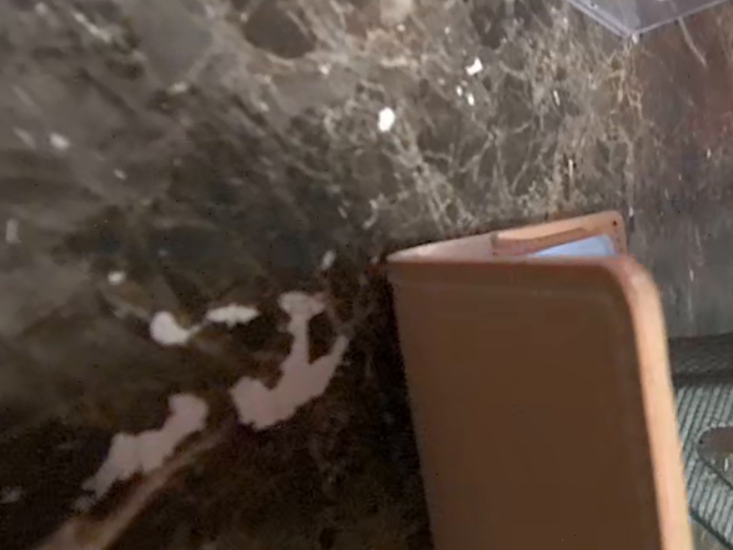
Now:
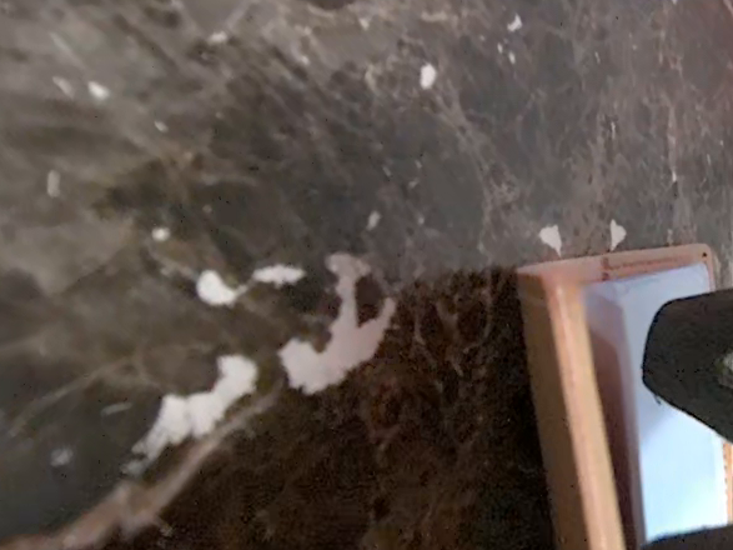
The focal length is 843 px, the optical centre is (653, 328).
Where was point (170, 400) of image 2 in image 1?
[120, 438]
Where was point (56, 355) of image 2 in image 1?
[9, 396]
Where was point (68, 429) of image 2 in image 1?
[18, 467]
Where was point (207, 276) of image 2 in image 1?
[161, 317]
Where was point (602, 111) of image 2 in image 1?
[560, 150]
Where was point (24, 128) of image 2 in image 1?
out of view
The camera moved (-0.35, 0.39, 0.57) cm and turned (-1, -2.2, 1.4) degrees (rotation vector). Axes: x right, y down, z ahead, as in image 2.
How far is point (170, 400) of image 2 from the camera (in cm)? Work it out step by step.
Match in image 1: (120, 438)
Lens distortion: small
With the camera's turn undone = (120, 438) rotated by (1, 2.2, -1.4) degrees = (168, 433)
Shift in y = 433 - 400 = 33 px
Pixels from centre = 433 - 328 = 105 px
Depth = (focal length * move down - pixels from centre * move ahead) / shift = (843 * 0.39 - 105 * 0.57) / 33 = (328.77 - 59.85) / 33 = 268.92 / 33 = 8.1 cm
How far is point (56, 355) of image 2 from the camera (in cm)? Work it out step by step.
Match in image 1: (9, 396)
Lens distortion: small
With the camera's turn undone = (9, 396) rotated by (1, 2.2, -1.4) degrees = (61, 394)
Shift in y = 394 - 355 = 39 px
Pixels from centre = 394 - 328 = 66 px
Depth = (focal length * move down - pixels from centre * move ahead) / shift = (843 * 0.39 - 66 * 0.57) / 39 = (328.77 - 37.62) / 39 = 291.15 / 39 = 7.5 cm
